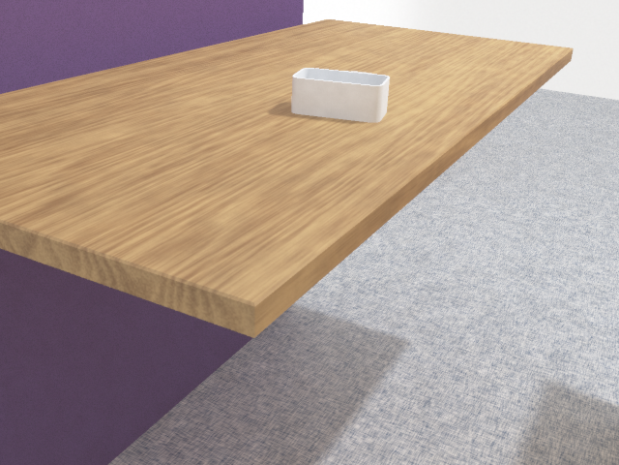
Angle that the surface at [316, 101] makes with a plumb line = 0 degrees
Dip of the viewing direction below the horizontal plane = 25 degrees
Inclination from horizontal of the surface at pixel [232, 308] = 90 degrees
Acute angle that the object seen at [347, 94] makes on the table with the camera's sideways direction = 16 degrees
